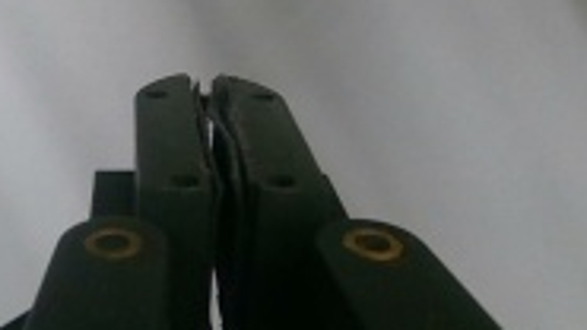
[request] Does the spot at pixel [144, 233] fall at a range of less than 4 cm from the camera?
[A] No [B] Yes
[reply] [A]
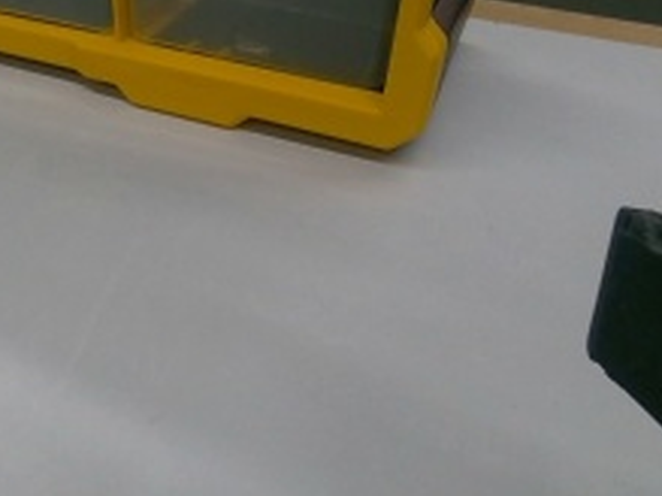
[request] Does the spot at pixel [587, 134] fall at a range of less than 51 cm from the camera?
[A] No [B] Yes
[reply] [B]
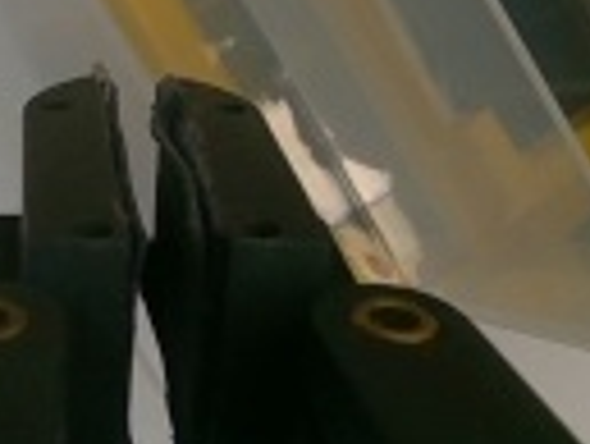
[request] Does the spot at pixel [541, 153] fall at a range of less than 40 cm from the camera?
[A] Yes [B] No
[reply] [A]
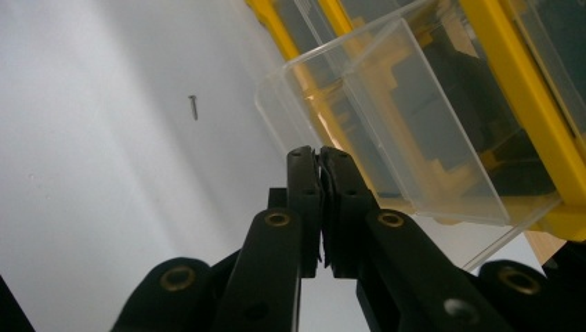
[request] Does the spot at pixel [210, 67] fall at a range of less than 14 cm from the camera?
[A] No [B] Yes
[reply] [A]
